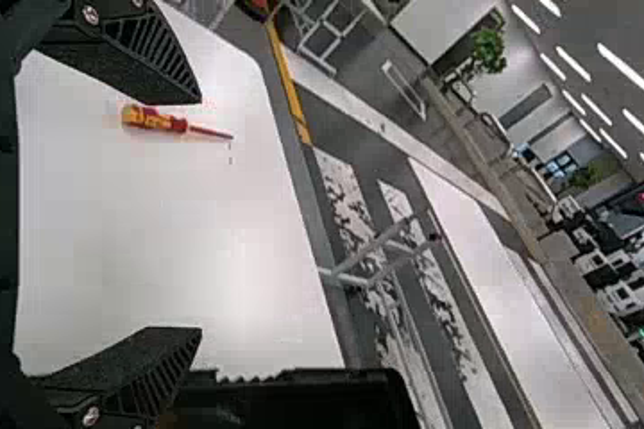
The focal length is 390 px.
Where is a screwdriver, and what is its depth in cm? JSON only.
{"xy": [142, 117], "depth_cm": 53.6}
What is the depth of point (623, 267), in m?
7.945
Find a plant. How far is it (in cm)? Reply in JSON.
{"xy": [487, 61], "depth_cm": 807.1}
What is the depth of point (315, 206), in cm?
226.6
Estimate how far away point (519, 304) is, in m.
1.362
